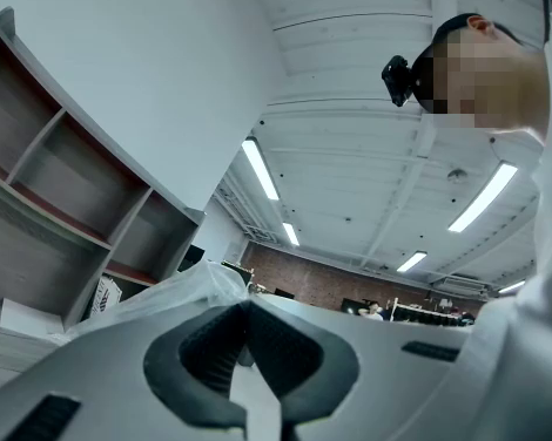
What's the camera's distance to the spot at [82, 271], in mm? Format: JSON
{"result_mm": 341}
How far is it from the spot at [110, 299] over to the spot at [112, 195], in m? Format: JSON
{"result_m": 0.325}
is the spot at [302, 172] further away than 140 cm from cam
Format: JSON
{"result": true}
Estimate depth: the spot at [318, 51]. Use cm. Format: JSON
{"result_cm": 115.1}
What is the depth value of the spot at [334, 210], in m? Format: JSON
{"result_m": 3.315}
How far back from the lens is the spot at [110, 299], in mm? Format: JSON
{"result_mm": 305}
